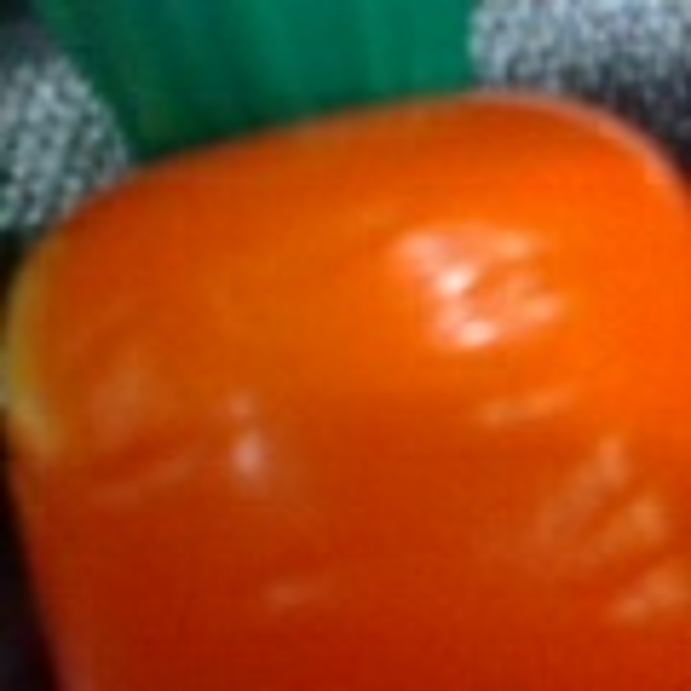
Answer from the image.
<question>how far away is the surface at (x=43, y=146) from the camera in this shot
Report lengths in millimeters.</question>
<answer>Its depth is about 168 mm.</answer>
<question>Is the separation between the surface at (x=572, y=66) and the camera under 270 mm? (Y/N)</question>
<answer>Y</answer>
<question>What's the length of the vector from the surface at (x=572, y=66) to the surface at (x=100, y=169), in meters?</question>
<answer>0.092 m</answer>
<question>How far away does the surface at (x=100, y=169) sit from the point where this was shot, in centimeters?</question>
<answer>Roughly 17.1 cm.</answer>
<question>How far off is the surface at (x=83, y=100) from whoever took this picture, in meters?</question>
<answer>Roughly 0.166 m from the viewpoint.</answer>
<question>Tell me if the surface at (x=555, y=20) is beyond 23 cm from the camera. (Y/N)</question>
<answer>N</answer>
